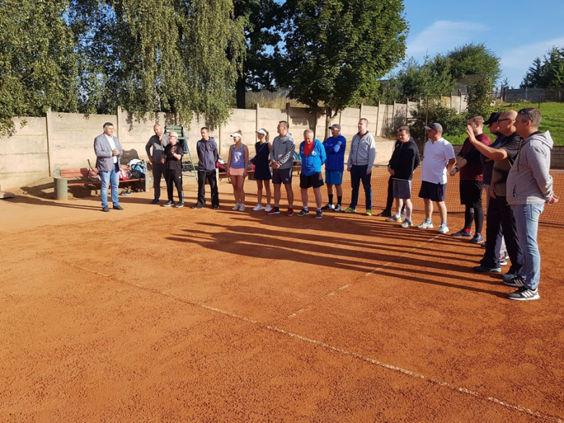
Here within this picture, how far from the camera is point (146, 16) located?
1630cm

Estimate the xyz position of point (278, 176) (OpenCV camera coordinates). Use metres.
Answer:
(-0.09, -0.81, 10.14)

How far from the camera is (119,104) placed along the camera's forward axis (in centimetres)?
1683

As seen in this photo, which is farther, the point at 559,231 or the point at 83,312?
the point at 559,231

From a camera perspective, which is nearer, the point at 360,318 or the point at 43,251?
the point at 360,318

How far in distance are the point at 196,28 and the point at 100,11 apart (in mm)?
3618

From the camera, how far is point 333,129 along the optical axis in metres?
10.5

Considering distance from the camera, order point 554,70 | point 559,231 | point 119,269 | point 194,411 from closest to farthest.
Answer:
1. point 194,411
2. point 119,269
3. point 559,231
4. point 554,70

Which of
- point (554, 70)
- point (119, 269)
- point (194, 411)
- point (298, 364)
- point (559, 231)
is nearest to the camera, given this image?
point (194, 411)

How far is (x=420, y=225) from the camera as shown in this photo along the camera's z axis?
347 inches

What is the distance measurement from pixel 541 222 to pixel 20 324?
9.55m

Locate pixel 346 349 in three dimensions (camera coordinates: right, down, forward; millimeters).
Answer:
(583, 1245, 4020)

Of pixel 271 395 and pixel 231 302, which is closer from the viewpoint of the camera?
pixel 271 395

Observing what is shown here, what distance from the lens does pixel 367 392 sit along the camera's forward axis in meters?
3.37

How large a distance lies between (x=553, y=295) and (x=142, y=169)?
12.0m

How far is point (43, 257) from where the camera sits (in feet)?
22.6

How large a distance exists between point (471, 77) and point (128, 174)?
135 ft

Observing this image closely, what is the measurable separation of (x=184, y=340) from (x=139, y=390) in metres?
0.81

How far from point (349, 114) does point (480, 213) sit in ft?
70.3

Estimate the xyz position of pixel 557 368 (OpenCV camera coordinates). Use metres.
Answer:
(2.29, 1.30, 3.70)

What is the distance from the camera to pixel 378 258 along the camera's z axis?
6.91 meters

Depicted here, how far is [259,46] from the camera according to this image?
25.9 meters

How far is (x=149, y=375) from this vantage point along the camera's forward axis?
3.59m
